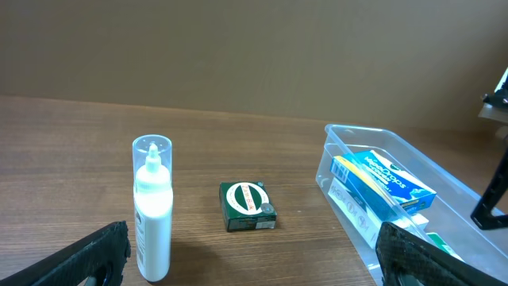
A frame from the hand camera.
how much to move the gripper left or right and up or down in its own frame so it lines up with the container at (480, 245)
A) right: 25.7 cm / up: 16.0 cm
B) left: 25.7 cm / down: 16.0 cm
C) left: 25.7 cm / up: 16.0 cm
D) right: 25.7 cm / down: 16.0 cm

D

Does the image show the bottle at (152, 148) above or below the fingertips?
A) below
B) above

B

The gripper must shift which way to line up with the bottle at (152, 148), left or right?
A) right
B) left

B

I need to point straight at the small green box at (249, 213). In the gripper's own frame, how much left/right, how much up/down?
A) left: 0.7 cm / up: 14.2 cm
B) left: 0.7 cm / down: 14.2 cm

B

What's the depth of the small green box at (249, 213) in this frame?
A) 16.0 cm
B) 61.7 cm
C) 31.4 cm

C

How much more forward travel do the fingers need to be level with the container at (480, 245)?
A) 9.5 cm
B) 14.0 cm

B

